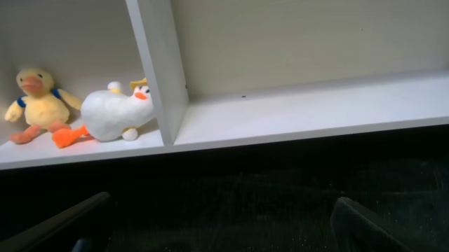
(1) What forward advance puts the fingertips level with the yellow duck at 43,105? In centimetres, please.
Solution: 28.6 centimetres more.
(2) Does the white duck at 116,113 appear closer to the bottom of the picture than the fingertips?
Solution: No.
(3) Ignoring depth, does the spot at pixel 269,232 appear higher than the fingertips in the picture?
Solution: No.
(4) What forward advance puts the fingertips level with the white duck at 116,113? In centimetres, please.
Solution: 22.5 centimetres more.
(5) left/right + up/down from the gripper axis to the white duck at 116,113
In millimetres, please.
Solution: Aligning the claw with the white duck at 116,113 in the gripper's frame takes 159 millimetres to the left and 64 millimetres down.
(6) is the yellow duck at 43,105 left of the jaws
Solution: yes
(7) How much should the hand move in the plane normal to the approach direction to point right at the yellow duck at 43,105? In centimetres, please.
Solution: The gripper should go 31.6 centimetres to the left and 7.8 centimetres down.
